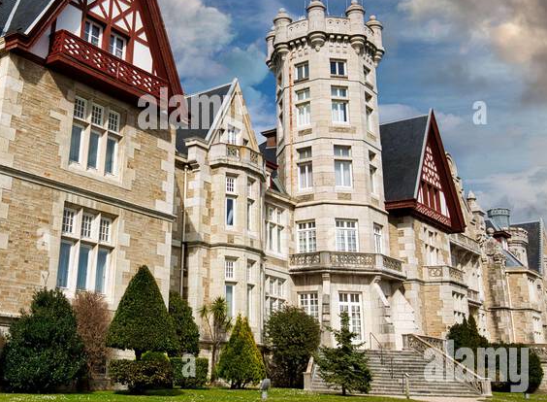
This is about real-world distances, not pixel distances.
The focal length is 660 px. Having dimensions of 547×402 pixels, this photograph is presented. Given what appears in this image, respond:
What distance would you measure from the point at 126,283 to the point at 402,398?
512 inches

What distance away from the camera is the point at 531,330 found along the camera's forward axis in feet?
226

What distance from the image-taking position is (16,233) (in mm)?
22275

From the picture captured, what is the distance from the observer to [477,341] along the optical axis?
143 feet

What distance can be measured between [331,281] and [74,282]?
64.5ft

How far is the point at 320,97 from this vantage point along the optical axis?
1715 inches

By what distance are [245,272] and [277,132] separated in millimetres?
15304

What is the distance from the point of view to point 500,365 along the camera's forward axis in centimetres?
4491

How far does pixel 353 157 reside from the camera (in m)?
42.9

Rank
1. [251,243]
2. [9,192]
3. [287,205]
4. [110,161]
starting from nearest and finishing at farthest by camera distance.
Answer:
[9,192] < [110,161] < [251,243] < [287,205]

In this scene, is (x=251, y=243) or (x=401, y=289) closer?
(x=251, y=243)

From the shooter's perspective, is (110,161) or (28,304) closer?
(28,304)

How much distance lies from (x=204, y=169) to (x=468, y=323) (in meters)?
21.2

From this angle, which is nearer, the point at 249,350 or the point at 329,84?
the point at 249,350

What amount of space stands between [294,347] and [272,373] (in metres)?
2.03

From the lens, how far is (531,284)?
237 ft

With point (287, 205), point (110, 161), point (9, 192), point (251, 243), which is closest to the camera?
point (9, 192)

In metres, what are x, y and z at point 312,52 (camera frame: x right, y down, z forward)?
(2.54, -10.01, 44.55)

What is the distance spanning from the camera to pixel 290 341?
3485 centimetres

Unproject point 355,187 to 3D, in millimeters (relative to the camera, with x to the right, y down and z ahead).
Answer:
(5018, -897, 42649)

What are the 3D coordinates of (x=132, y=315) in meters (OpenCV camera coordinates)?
(-4.92, 3.92, 22.63)

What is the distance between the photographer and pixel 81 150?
84.5 ft

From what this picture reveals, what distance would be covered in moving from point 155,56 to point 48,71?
6077 mm
